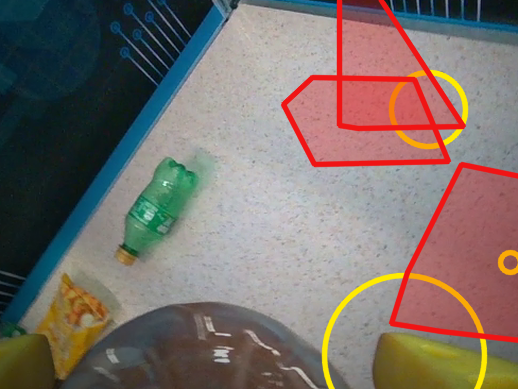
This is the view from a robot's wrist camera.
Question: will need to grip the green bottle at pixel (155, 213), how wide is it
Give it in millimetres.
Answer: 64

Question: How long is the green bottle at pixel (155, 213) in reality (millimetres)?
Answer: 146

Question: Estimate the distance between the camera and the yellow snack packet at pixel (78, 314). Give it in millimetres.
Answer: 594

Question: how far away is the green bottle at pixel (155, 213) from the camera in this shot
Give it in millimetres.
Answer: 567

